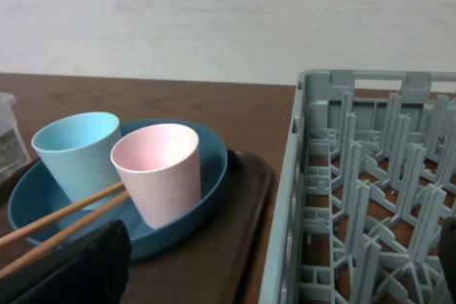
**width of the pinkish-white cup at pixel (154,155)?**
6.8 cm

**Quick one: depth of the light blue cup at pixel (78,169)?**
28.9 cm

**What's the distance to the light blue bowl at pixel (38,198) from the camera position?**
31.3 cm

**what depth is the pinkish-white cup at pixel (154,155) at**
31.5 cm

